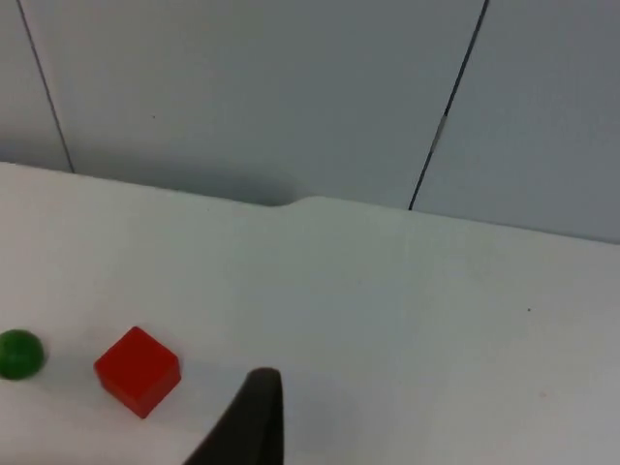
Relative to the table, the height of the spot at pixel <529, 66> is 213 mm.
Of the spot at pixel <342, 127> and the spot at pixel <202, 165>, the spot at pixel <202, 165> is lower.
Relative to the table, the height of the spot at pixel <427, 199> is 23 mm.
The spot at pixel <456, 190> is 45 mm above the table.
